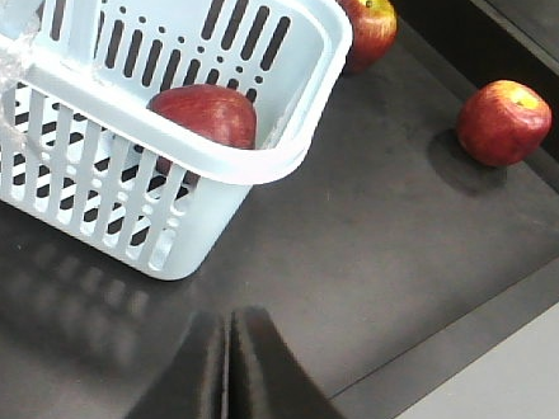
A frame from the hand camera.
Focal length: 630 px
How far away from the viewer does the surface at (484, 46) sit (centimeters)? 72.0 cm
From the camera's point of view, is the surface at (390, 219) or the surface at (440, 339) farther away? the surface at (390, 219)
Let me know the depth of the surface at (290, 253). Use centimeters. 47.8 cm
